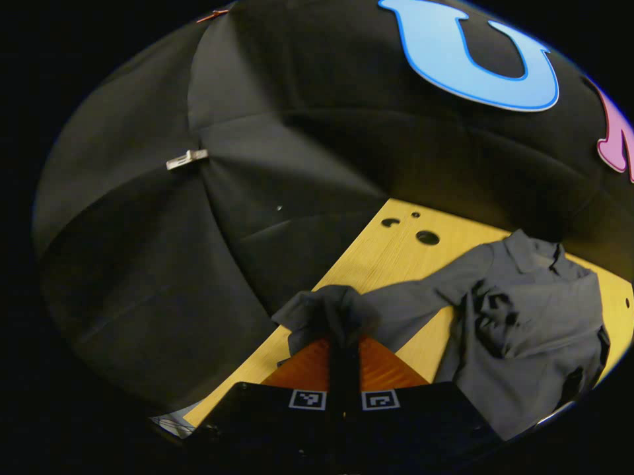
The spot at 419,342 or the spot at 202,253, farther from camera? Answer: spot at 202,253
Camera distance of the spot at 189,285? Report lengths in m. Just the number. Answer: 0.522
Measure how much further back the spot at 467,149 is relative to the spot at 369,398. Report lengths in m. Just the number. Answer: 0.241
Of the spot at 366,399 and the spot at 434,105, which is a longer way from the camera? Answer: spot at 434,105
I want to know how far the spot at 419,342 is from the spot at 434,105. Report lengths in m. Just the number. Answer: 0.445
